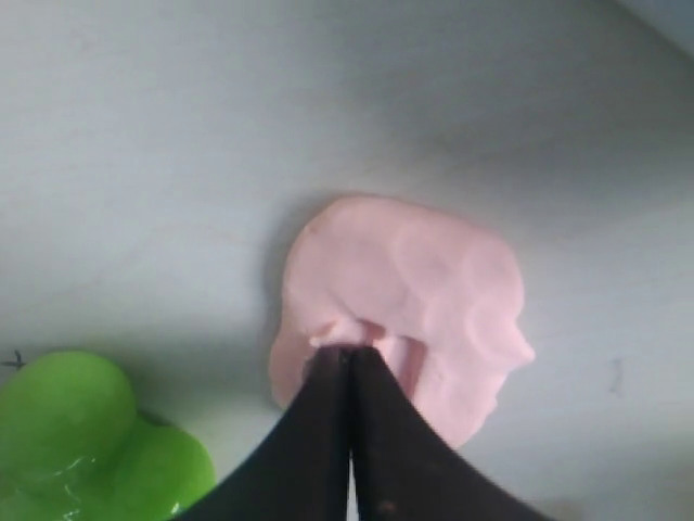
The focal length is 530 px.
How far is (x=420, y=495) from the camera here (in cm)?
6.5

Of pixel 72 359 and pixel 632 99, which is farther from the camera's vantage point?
pixel 72 359

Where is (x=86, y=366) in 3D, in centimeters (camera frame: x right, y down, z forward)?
(-6.0, 2.9, 12.5)

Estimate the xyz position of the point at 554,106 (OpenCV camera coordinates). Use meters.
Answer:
(0.041, -0.026, 0.104)

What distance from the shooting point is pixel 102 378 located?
4.90 inches

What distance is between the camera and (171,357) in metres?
0.14

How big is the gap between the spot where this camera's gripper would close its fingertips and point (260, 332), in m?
0.03

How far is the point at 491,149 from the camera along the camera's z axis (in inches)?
4.27

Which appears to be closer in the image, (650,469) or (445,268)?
(445,268)

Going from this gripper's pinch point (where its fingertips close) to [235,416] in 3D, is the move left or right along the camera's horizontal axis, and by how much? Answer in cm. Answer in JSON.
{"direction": "left", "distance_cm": 3.0}

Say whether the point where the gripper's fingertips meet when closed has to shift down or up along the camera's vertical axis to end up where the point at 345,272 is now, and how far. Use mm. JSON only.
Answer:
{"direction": "up", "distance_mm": 26}

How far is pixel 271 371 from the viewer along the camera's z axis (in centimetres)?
13.3

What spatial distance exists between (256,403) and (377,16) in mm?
97

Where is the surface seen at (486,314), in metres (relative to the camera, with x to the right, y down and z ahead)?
(0.031, 0.016, 0.117)

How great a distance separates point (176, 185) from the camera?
0.383ft

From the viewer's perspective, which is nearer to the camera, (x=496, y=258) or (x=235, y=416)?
(x=496, y=258)

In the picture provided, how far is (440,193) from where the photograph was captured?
0.370 ft

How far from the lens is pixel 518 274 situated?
11.6cm

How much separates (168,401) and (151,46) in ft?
0.29

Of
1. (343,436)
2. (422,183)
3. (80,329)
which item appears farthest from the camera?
(80,329)

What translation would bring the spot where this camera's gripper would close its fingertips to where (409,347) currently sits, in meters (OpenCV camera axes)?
(0.013, -0.009, 0.001)

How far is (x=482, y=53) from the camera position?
0.10m

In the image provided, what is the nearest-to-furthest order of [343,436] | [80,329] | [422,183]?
[343,436]
[422,183]
[80,329]

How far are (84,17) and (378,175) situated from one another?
0.07 metres

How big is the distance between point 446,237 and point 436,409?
4.3cm

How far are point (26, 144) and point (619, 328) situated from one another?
137 mm

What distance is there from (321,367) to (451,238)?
0.125 ft
